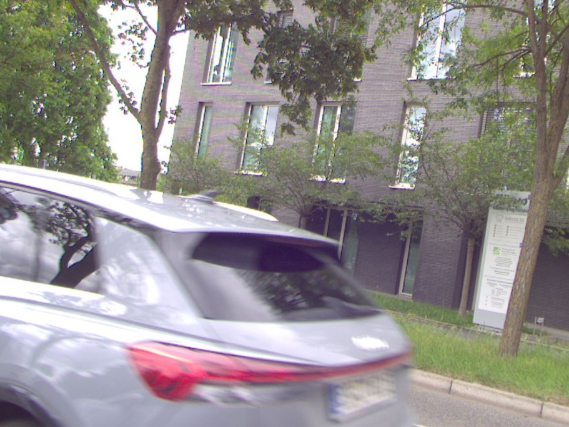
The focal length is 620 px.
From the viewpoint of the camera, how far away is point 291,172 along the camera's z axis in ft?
60.3

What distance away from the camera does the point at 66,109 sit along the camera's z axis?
3565cm

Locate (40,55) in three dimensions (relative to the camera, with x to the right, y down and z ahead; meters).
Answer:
(-7.50, -4.67, 19.60)

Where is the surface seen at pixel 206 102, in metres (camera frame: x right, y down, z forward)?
(-3.21, -4.42, 25.94)

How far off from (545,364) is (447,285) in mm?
10632

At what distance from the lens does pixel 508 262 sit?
13.2 m

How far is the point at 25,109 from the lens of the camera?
37117mm

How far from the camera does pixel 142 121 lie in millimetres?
12344

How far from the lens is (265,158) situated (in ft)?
59.2

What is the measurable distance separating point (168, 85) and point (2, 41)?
21.6 ft

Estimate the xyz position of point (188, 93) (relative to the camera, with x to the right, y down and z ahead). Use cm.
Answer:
(-408, -492, 2677)

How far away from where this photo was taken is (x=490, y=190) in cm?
1259

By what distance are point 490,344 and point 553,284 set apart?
9.81 meters

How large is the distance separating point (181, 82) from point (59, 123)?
34.3 feet

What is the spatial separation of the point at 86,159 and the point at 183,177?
17.1 metres

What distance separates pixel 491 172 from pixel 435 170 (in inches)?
61.0

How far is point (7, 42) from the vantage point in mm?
17274

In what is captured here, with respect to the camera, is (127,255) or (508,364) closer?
(127,255)

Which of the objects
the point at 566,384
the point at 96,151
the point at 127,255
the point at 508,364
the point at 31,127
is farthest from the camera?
the point at 96,151

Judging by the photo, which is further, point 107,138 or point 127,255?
point 107,138

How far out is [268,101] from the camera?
78.0 feet

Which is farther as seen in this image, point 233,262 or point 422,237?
point 422,237

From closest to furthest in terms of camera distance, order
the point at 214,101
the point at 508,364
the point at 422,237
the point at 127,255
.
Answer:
the point at 127,255
the point at 508,364
the point at 422,237
the point at 214,101
